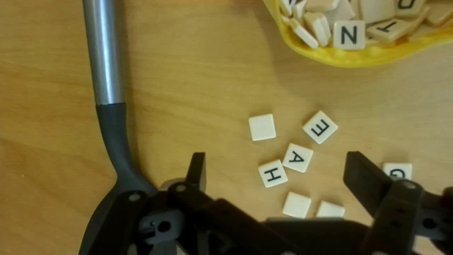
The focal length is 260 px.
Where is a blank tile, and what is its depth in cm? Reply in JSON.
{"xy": [296, 206], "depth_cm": 20.9}
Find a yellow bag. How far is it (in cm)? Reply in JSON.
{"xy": [373, 56], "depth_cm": 15.2}
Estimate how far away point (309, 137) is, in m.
0.198
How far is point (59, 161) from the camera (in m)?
0.238
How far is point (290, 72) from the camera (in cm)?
19.1
